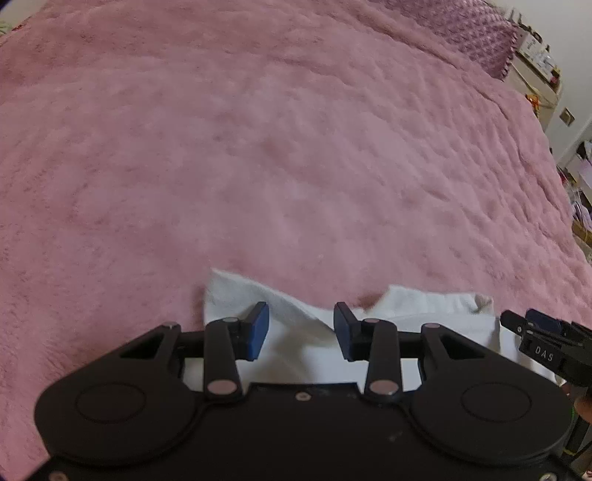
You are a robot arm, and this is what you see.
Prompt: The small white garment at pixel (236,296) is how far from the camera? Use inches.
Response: ~7.4 inches

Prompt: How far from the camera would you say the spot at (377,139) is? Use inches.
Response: ~17.2 inches

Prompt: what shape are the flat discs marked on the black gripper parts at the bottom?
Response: round

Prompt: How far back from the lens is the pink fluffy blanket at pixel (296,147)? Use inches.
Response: ~13.6 inches

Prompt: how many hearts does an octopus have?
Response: three hearts

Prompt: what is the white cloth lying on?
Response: the pink fluffy bedding

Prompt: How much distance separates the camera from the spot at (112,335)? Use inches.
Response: ~6.1 inches

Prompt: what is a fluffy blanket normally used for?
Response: it's used to keep someone warm and cozy, usually in bed.

